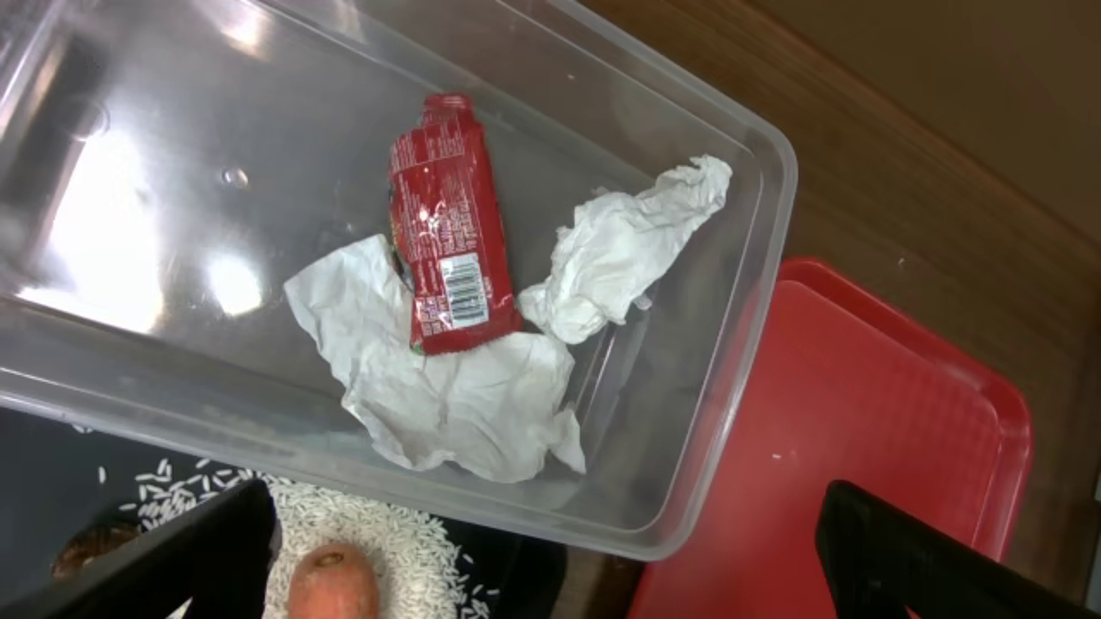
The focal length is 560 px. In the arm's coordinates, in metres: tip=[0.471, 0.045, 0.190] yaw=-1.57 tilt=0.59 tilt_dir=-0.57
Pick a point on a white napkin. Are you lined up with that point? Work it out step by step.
White napkin: at (460, 406)
Spot straight below the gripper: (423, 399)
Error right in the image ≈ 0.018 m
Error up in the image ≈ -0.006 m
Image right, in the arm's axes = (cos(yaw), sin(yaw)) = (cos(-1.57), sin(-1.57)) = (0.001, -1.000)
Image up, in the arm's axes = (-sin(yaw), cos(yaw)) = (1.000, 0.001)
Move = error right × image right + error up × image up = 0.018 × (0.001, -1.000) + (-0.006) × (1.000, 0.001) = (-0.006, -0.018) m
Target = tip + move = (0.471, 0.045) + (-0.006, -0.018) = (0.465, 0.027) m
Distance to move = √((-0.006)² + (-0.018)²) = 0.019 m
Lined up (within 0.02 m)? 0.019 < 0.02, so yes
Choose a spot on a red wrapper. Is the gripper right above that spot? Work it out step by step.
Red wrapper: at (444, 217)
Spot straight below the gripper: (423, 399)
Error right in the image ≈ 0.008 m
Error up in the image ≈ 0.080 m
Image right, in the arm's axes = (cos(yaw), sin(yaw)) = (cos(-1.57), sin(-1.57)) = (0.001, -1.000)
Image up, in the arm's axes = (-sin(yaw), cos(yaw)) = (1.000, 0.001)
Move = error right × image right + error up × image up = 0.008 × (0.001, -1.000) + 0.080 × (1.000, 0.001) = (0.080, -0.008) m
Target = tip + move = (0.471, 0.045) + (0.080, -0.008) = (0.551, 0.037) m
Distance to move = √(0.080² + (-0.008)²) = 0.080 m
Lined up (within 0.02 m)? 0.080 ≥ 0.02, so no
